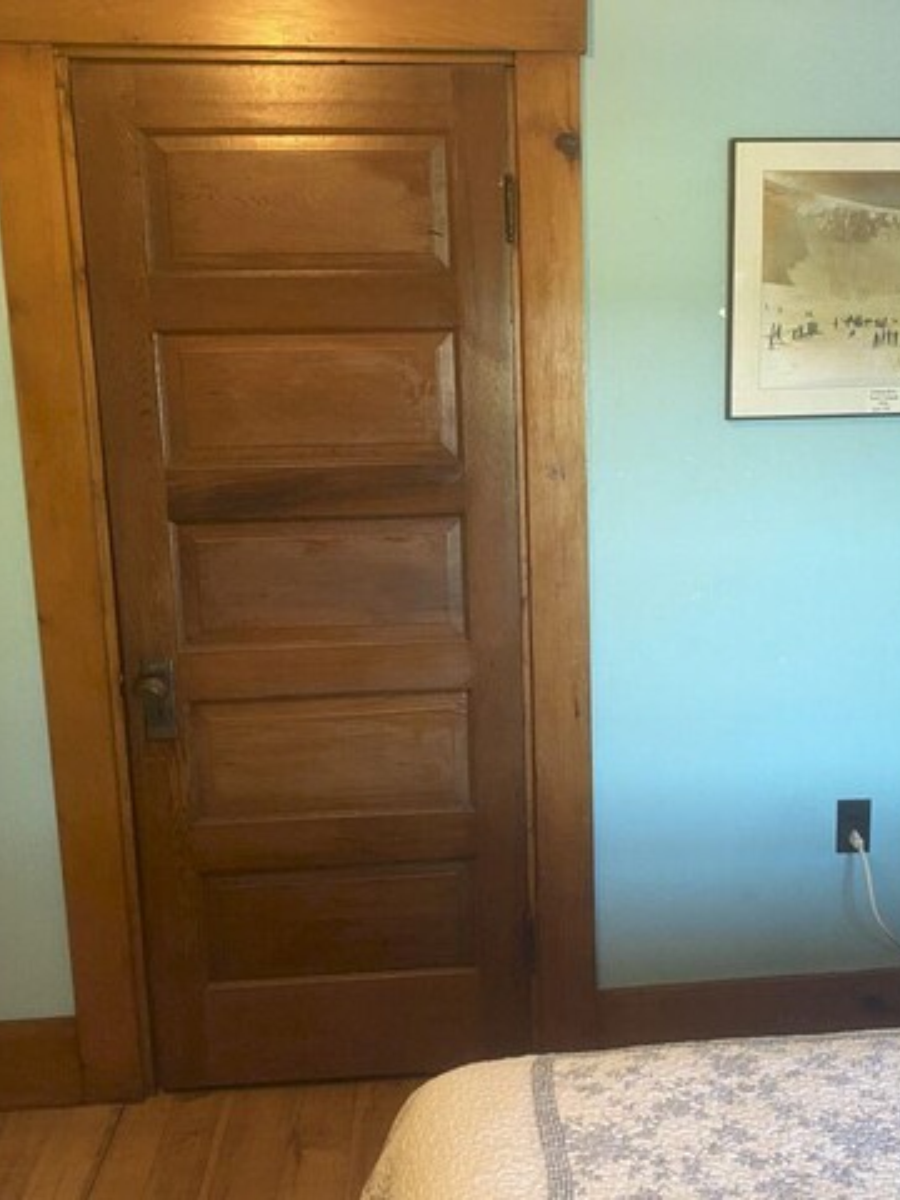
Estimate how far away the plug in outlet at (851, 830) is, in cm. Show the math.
Endpoints: (854, 798), (852, 854)
Actual size ≈ 11.1 cm
Apparent size = √((854 − 852)² + (854 − 798)²) = 56 px
Focal length ≈ 1240 px
Depth = focal length × actual size ÷ apparent size = 1240 × 11.1 ÷ 56 = 245.8 cm
